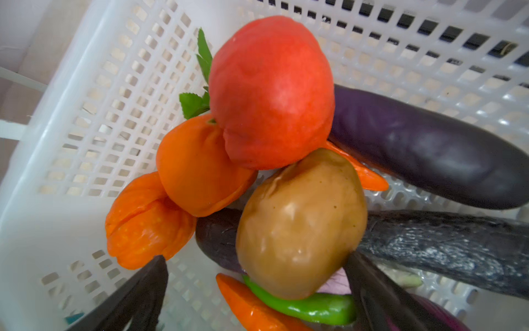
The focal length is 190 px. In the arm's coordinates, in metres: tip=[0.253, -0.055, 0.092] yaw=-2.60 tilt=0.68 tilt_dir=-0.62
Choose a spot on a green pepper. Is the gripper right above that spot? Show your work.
Green pepper: pixel (309, 306)
Spot straight below the gripper: (254, 262)
Error right in the picture ≈ 0.024 m
Error up in the picture ≈ -0.046 m
Picture right, in the arm's axes = (cos(yaw), sin(yaw)) = (cos(-2.60), sin(-2.60)) = (-0.857, -0.516)
Picture up, in the arm's axes = (-sin(yaw), cos(yaw)) = (0.516, -0.857)
Move = error right * picture right + error up * picture up = 0.024 * (-0.857, -0.516) + (-0.046) * (0.516, -0.857) = (-0.044, 0.027) m
Goal = tip + move = (0.253, -0.055) + (-0.044, 0.027) = (0.209, -0.028) m
Distance to move = sqrt((-0.044)^2 + 0.027^2) = 0.052 m
Lined up (within 0.02 m)? 0.052 >= 0.02, so no
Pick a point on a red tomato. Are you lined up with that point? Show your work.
Red tomato: pixel (272, 91)
Spot straight below the gripper: (254, 262)
Error right in the picture ≈ 0.016 m
Error up in the picture ≈ 0.072 m
Picture right, in the arm's axes = (cos(yaw), sin(yaw)) = (cos(-2.60), sin(-2.60)) = (-0.857, -0.516)
Picture up, in the arm's axes = (-sin(yaw), cos(yaw)) = (0.516, -0.857)
Move = error right * picture right + error up * picture up = 0.016 * (-0.857, -0.516) + 0.072 * (0.516, -0.857) = (0.023, -0.070) m
Goal = tip + move = (0.253, -0.055) + (0.023, -0.070) = (0.276, -0.125) m
Distance to move = sqrt(0.023^2 + (-0.070)^2) = 0.074 m
Lined up (within 0.02 m)? 0.074 >= 0.02, so no
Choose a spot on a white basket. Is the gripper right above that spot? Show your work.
White basket: pixel (85, 114)
Spot straight below the gripper: (254, 262)
Error right in the picture ≈ -0.122 m
Error up in the picture ≈ 0.084 m
Picture right, in the arm's axes = (cos(yaw), sin(yaw)) = (cos(-2.60), sin(-2.60)) = (-0.857, -0.516)
Picture up, in the arm's axes = (-sin(yaw), cos(yaw)) = (0.516, -0.857)
Move = error right * picture right + error up * picture up = -0.122 * (-0.857, -0.516) + 0.084 * (0.516, -0.857) = (0.148, -0.009) m
Goal = tip + move = (0.253, -0.055) + (0.148, -0.009) = (0.401, -0.064) m
Distance to move = sqrt(0.148^2 + (-0.009)^2) = 0.148 m
Lined up (within 0.02 m)? 0.148 >= 0.02, so no
